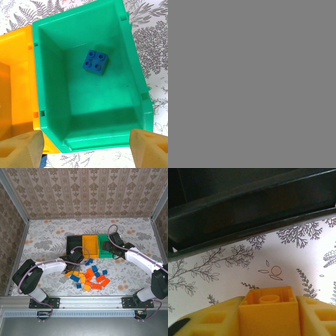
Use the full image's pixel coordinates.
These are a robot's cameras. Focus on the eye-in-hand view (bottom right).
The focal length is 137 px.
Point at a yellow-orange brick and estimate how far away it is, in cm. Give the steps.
Pixel: (268, 308)
Opposite edges: (239, 312), (298, 311)
Apparent size = √((298 - 239)² + (312 - 311)²) = 59 px
Real size ≈ 3.3 cm
Distance = focal length · real size / apparent size = 137 · 3.3 / 59 = 7.7 cm
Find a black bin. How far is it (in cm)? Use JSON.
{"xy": [246, 213], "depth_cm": 6.4}
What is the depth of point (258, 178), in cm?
9.9
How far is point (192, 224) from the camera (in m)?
0.063
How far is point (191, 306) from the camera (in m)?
0.108
